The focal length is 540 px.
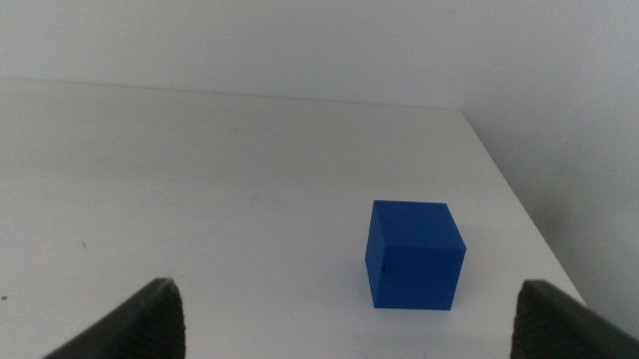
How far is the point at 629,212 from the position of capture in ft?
1.747

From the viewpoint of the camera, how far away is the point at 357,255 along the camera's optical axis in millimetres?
391

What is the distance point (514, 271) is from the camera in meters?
0.392

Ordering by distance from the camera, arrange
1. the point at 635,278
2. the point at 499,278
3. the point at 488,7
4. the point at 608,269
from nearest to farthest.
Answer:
the point at 499,278, the point at 635,278, the point at 608,269, the point at 488,7

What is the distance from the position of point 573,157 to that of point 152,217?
1.580 ft

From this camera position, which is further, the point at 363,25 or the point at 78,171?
the point at 363,25

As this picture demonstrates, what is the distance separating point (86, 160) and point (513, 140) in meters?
0.488

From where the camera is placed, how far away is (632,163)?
53.4cm

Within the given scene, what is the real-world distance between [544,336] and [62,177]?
42.9cm

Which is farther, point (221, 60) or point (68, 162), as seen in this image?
point (221, 60)

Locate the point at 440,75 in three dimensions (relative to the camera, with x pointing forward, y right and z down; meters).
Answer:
(0.630, 0.140, -0.121)

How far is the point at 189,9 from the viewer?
1.912 ft

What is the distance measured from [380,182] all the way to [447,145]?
4.86 inches

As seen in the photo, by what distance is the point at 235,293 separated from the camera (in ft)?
1.133

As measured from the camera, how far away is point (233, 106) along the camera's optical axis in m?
0.611

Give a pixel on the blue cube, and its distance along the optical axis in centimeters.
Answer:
[416, 255], 32.4 centimeters

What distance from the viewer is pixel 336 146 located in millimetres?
543

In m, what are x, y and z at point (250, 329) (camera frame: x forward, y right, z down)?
(0.320, -0.041, 0.088)
